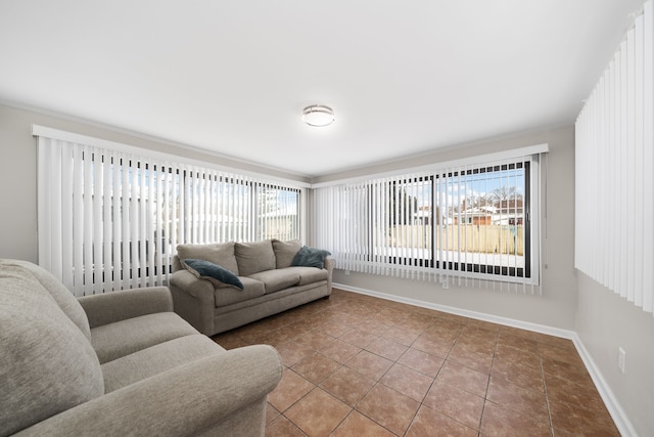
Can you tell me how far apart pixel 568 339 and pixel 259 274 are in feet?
12.2

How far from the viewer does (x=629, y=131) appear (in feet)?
4.23

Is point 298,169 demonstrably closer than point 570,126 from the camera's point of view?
No

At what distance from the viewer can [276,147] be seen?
345 cm

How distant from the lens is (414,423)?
1.52 meters

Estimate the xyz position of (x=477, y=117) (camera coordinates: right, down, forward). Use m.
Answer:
(1.57, -1.05, 2.50)

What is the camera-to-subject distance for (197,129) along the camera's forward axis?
2.82 metres

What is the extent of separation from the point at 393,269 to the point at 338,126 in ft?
7.93

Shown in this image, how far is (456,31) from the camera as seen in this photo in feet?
4.60

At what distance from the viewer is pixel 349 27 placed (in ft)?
4.55

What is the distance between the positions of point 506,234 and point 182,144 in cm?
436

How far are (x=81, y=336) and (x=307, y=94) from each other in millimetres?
2065

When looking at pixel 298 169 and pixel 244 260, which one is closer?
pixel 244 260

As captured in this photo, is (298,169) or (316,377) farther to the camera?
(298,169)

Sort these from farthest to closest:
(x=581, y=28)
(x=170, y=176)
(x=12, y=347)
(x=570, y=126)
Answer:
(x=170, y=176) > (x=570, y=126) > (x=581, y=28) > (x=12, y=347)

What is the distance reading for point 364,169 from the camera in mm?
4422

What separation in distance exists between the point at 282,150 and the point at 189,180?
138cm

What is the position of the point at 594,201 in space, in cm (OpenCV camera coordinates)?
(197, -13, 177)

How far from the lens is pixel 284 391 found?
1.80 metres

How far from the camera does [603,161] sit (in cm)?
162

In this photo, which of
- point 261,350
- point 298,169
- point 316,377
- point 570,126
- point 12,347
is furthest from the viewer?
point 298,169

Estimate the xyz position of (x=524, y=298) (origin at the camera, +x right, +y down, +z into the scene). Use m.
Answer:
(2.37, 0.96, 2.88)

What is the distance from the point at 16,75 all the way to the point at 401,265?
445 cm
